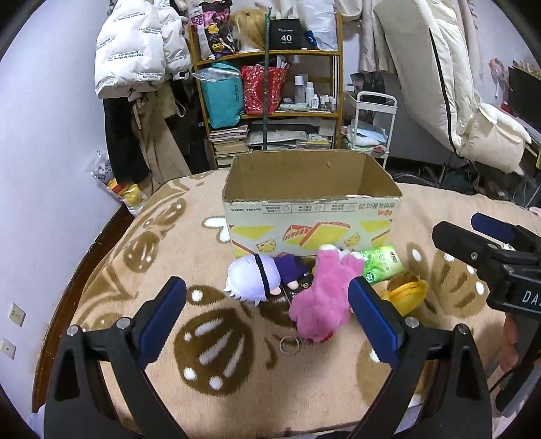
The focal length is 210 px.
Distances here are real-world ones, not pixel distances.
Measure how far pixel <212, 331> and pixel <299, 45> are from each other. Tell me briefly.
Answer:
~105.9 cm
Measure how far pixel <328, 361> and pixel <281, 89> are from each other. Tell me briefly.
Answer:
~104.1 cm
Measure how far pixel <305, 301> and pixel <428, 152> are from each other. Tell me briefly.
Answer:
~157.4 cm
